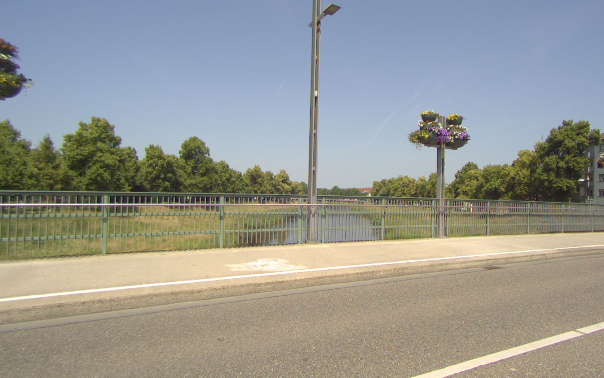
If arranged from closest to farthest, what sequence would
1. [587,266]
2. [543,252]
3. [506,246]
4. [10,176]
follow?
[587,266], [543,252], [506,246], [10,176]

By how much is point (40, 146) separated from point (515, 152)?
88.9 metres

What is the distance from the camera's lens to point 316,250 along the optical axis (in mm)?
8416

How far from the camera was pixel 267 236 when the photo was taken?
9.30 meters

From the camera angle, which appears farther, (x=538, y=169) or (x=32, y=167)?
(x=538, y=169)

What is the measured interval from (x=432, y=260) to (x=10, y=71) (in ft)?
29.7

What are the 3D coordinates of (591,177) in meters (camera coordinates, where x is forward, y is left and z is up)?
(69.29, -57.82, 2.23)

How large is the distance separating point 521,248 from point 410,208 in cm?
328

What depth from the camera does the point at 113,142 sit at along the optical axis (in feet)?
225

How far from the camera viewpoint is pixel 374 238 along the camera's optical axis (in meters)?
10.8

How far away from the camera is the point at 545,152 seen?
6945 centimetres

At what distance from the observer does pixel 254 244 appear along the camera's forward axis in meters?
8.88

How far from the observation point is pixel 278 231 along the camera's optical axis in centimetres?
936

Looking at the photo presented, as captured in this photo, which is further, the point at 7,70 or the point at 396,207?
the point at 396,207

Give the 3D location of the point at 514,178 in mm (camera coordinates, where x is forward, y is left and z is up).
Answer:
(73742, -44928, 2192)

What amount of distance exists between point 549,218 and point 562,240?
419 centimetres

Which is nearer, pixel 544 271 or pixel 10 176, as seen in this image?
pixel 544 271

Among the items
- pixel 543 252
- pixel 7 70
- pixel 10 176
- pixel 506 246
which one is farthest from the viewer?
pixel 10 176

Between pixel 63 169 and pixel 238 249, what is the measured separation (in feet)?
184

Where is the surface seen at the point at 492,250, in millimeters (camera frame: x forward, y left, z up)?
(8939, -4879, -1505)

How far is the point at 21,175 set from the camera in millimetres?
41768

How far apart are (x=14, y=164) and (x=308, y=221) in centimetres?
4422

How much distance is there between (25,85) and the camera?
689 cm
